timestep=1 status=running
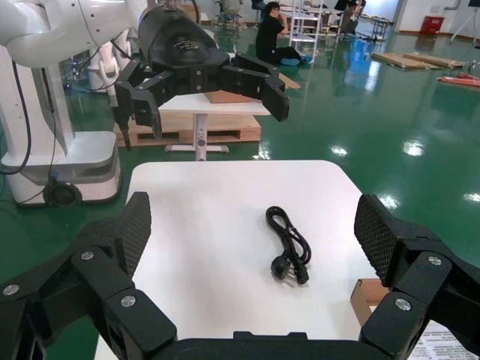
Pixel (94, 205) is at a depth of 1.94 meters.
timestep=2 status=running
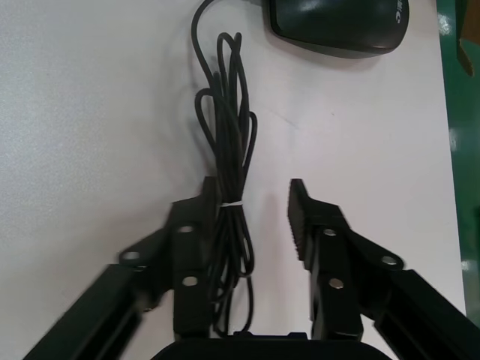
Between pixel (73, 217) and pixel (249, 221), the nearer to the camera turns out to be pixel (73, 217).
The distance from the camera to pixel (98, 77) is 0.18 meters.
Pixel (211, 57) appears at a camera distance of 0.20 meters.
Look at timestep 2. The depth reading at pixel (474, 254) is 1.49 meters.
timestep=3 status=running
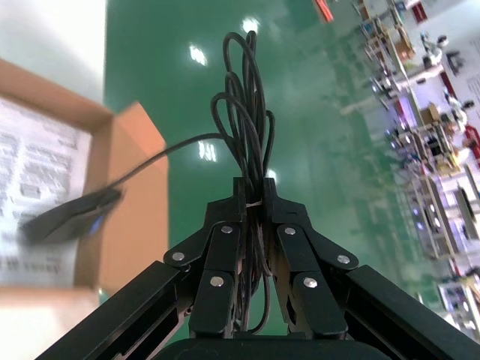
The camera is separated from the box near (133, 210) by 0.44 meters.
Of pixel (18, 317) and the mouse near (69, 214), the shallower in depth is pixel (18, 317).
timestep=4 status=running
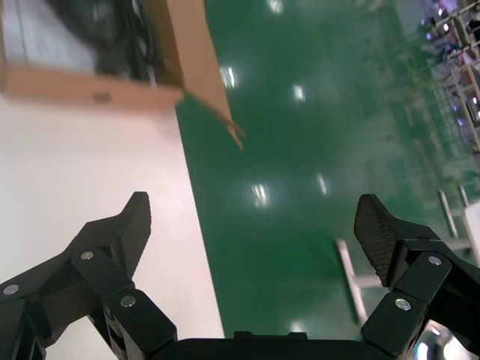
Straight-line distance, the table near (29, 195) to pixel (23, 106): 0.09 meters.
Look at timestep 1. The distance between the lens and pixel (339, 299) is 0.56 meters.
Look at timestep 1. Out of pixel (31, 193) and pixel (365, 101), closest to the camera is pixel (31, 193).
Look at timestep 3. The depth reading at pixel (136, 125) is 0.47 meters.
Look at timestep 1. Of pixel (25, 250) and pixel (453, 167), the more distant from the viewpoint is pixel (453, 167).
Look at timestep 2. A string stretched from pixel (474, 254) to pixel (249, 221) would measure 1.69 meters.
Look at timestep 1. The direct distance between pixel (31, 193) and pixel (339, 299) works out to 1.92 meters.
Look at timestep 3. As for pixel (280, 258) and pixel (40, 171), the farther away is pixel (40, 171).
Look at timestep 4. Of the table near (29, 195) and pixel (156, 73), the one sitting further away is pixel (156, 73).
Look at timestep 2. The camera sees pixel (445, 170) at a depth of 0.27 meters.
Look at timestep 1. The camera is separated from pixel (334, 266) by 0.62 meters.
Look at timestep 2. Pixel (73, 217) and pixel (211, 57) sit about 0.12 meters from each other.
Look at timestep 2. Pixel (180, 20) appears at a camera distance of 0.19 meters.
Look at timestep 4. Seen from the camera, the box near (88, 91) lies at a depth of 0.33 meters.
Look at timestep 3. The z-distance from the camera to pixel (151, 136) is 0.50 meters.
